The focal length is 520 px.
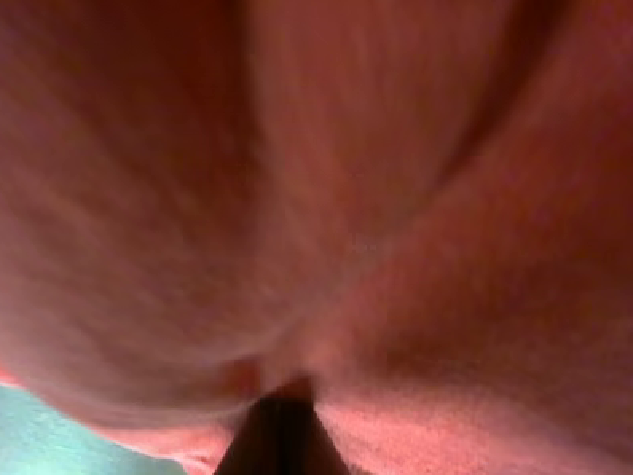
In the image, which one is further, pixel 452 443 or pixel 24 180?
pixel 452 443

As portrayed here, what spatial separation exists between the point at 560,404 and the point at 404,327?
30 mm

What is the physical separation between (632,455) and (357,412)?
0.161ft

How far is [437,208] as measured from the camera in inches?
3.02

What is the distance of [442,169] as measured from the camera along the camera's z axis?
72mm

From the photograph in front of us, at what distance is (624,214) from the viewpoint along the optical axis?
0.070 metres

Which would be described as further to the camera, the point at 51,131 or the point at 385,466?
the point at 385,466

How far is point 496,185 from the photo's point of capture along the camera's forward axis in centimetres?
7.2

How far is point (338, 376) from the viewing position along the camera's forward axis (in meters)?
0.102

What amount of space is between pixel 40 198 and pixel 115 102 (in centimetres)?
2.5

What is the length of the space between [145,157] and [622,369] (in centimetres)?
8.2

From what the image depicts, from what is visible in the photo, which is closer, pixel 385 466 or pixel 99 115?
pixel 99 115

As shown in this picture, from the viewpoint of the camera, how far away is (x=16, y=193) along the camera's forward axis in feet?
0.276

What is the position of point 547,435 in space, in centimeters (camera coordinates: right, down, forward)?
(4.2, 3.7, 9.8)

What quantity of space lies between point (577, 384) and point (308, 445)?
0.156 feet

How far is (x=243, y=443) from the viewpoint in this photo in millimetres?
74

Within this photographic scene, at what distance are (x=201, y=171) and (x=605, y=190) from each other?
5.6cm

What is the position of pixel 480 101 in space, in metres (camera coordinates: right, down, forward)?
(0.020, -0.017, 0.064)

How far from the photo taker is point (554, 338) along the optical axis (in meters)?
0.084

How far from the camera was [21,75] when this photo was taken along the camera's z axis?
0.069 meters

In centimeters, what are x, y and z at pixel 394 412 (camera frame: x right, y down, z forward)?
(1.5, 3.5, 10.4)
